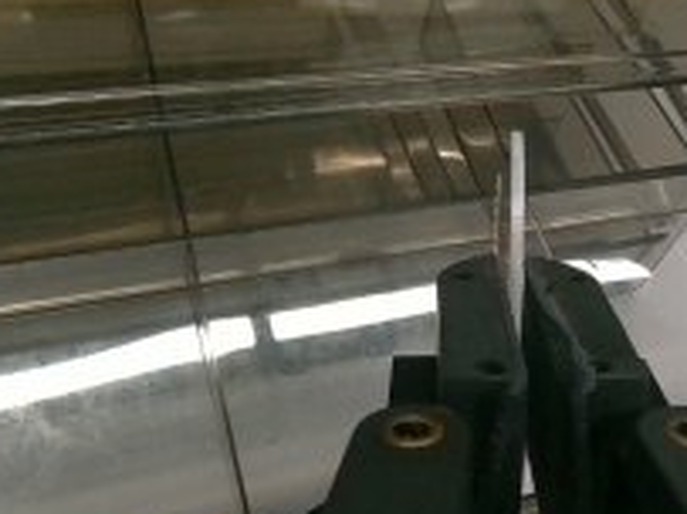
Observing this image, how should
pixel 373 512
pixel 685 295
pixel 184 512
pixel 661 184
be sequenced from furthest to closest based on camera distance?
pixel 685 295 → pixel 184 512 → pixel 661 184 → pixel 373 512

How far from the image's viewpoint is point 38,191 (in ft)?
0.79

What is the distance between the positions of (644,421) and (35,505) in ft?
0.56

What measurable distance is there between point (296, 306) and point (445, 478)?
0.17 m

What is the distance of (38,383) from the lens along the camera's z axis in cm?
21.3

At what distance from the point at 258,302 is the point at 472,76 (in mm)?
108

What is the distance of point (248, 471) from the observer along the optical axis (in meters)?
0.20

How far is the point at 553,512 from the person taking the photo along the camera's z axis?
84 millimetres

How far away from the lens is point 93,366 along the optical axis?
21.8 cm

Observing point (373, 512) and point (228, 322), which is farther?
point (228, 322)

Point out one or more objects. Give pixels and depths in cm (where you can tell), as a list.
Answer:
- thin white strip [512, 214]: 10.9 cm
- box [82, 214]

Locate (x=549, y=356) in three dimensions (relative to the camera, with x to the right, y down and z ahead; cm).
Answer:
(2.6, 1.3, 9.0)

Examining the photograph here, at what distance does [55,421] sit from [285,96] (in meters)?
0.12

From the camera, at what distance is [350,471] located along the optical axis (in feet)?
0.23

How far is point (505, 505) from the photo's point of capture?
0.08 metres

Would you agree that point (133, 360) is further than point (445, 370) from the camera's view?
Yes

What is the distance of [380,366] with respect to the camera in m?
0.23

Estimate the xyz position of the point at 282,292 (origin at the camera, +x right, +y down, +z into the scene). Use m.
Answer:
(-0.018, 0.012, 0.237)
